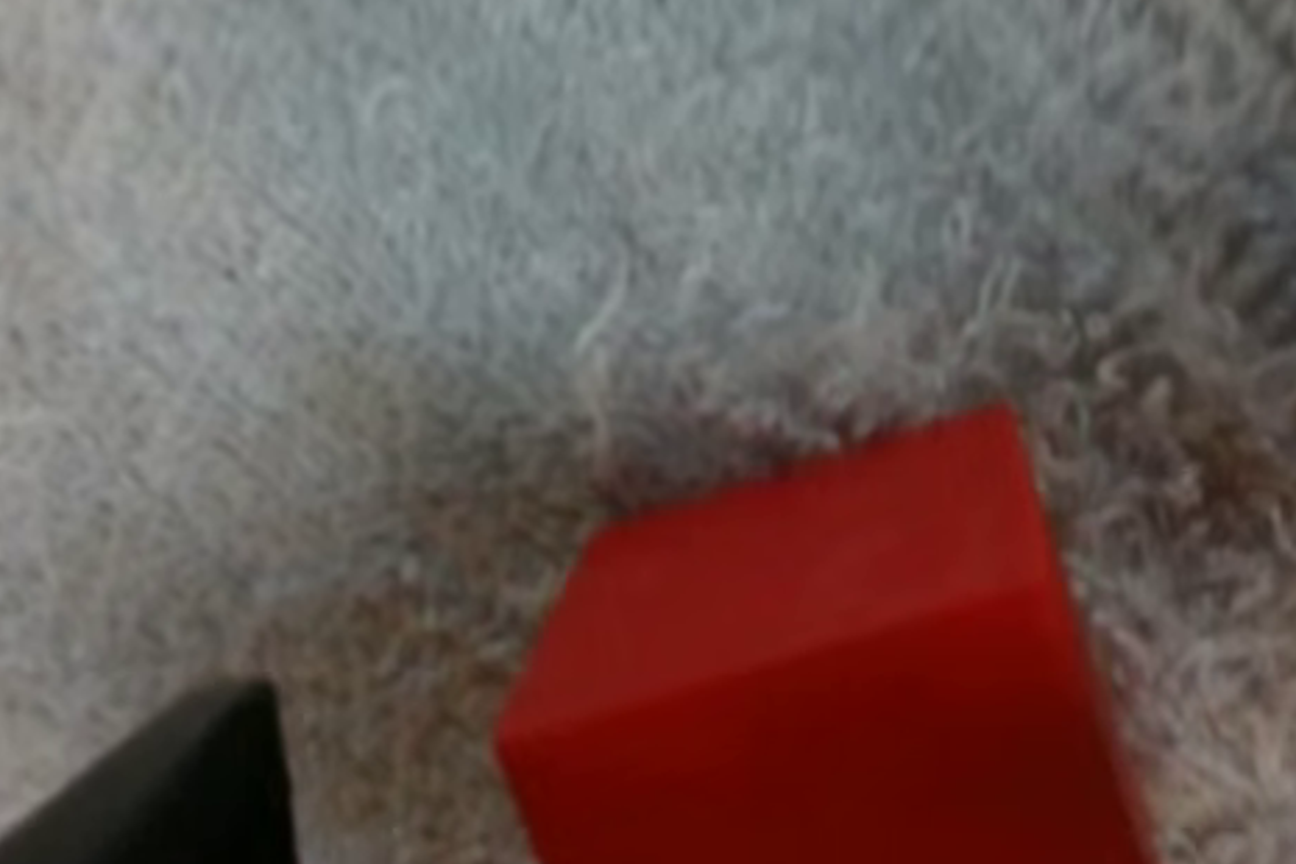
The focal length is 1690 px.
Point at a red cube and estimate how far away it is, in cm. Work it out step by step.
Pixel: (809, 692)
Opposite edges: (527, 827), (1085, 659)
Size in pixels = sqrt((1085 - 527)^2 + (827 - 659)^2) = 583 px
Physical size: about 3.7 cm
Distance from the camera = focal length * physical size / size in pixels = 1690 * 3.7 / 583 = 10.7 cm
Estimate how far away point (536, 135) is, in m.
0.137
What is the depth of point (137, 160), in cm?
13.9
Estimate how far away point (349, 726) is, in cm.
15.2
